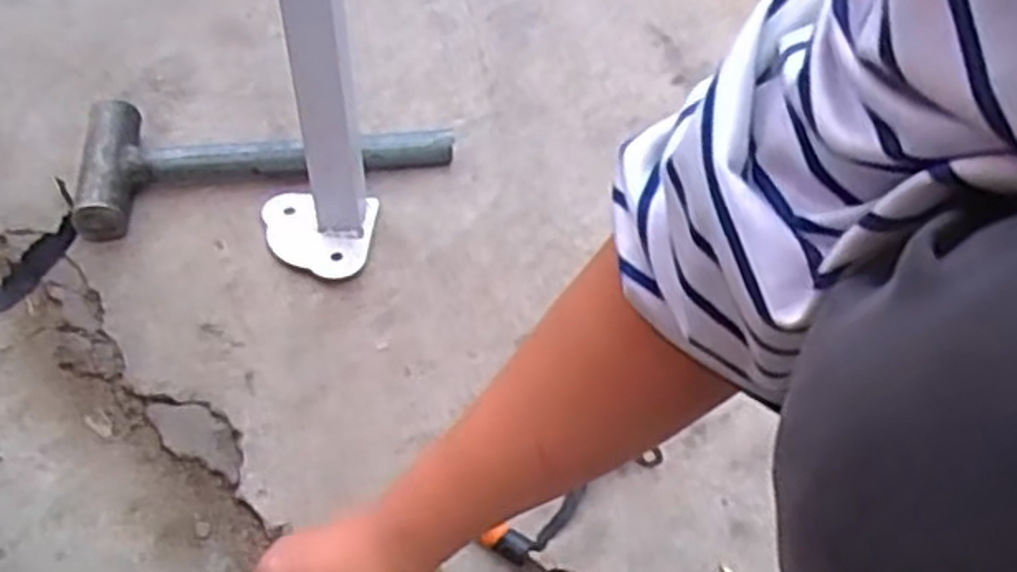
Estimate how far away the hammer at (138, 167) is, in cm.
78.5
